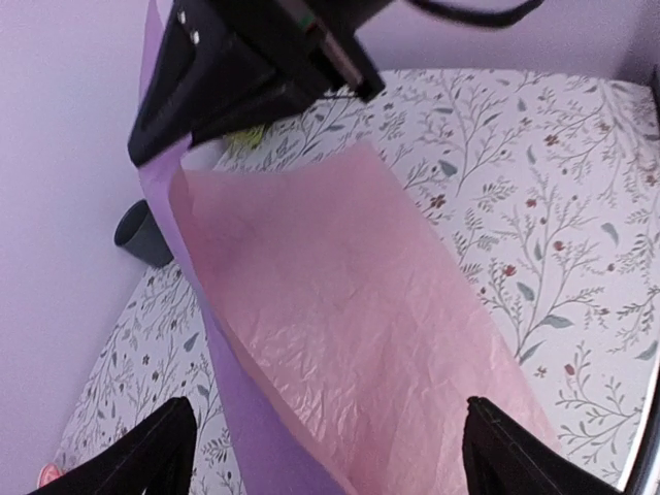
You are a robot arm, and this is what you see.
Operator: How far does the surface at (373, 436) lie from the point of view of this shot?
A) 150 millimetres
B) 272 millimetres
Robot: B) 272 millimetres
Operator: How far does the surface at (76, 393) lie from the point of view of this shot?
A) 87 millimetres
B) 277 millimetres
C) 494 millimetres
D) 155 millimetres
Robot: C) 494 millimetres
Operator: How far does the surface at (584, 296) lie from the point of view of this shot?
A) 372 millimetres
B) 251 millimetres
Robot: B) 251 millimetres
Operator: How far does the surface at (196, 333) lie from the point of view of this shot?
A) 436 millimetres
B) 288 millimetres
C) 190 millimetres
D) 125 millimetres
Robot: A) 436 millimetres
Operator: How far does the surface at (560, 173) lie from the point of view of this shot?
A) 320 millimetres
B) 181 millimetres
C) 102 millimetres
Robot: A) 320 millimetres
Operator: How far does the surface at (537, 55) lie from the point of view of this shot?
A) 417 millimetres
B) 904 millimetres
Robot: A) 417 millimetres
